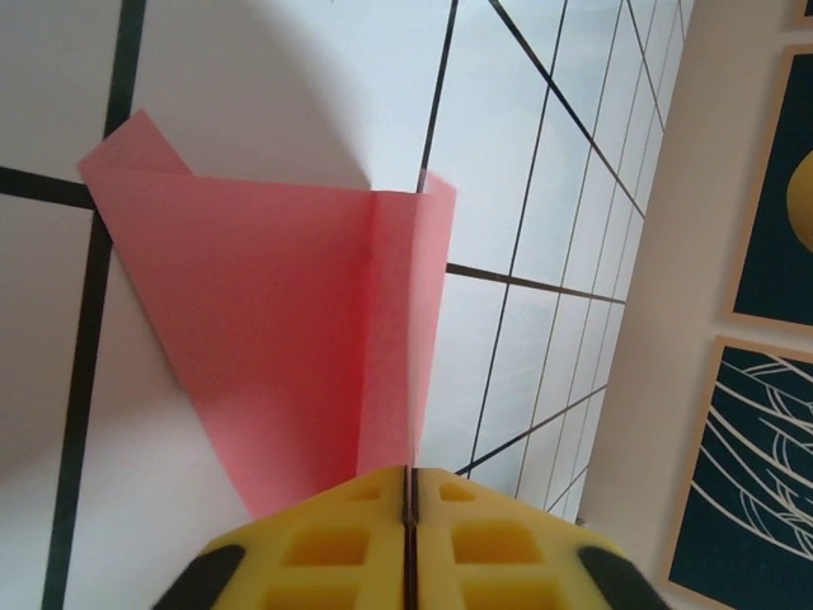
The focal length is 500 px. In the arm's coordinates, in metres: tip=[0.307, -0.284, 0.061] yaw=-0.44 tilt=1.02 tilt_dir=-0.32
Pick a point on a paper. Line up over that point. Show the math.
Paper: pixel (280, 332)
Where the gripper would land: (234, 415)
Offset right in the picture ≈ 0.016 m
Offset up in the picture ≈ 0.016 m
Picture right, in the arm's axes = (cos(yaw), sin(yaw)) = (cos(-0.44), sin(-0.44)) = (0.905, -0.426)
Picture up, in the arm's axes = (-sin(yaw), cos(yaw)) = (0.426, 0.905)
Move = offset right * picture right + offset up * picture up = 0.016 * (0.905, -0.426) + 0.016 * (0.426, 0.905) = (0.021, 0.008) m
New position = tip + move = (0.307, -0.284) + (0.021, 0.008) = (0.328, -0.276) m
Length of the move = sqrt(0.021^2 + 0.008^2) = 0.022 m
Already lined up (within 0.02 m)? 0.022 >= 0.02, so no
